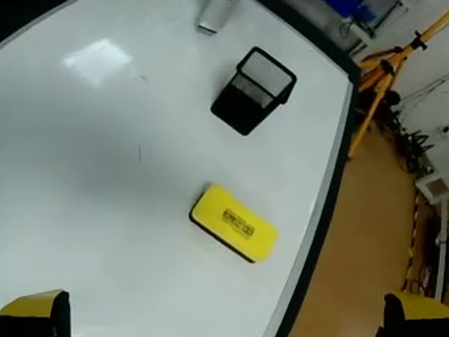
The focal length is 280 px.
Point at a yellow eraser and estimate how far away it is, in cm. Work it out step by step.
Pixel: (225, 217)
Opposite edges: (199, 198), (270, 251)
Size in pixels = sqrt((270 - 199)^2 + (251 - 198)^2) = 89 px
Physical size ≈ 11.1 cm
Depth = focal length * physical size / size in pixels = 280 * 11.1 / 89 = 34.9 cm
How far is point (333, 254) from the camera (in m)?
1.411
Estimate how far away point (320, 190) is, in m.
0.452
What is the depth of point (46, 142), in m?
0.292
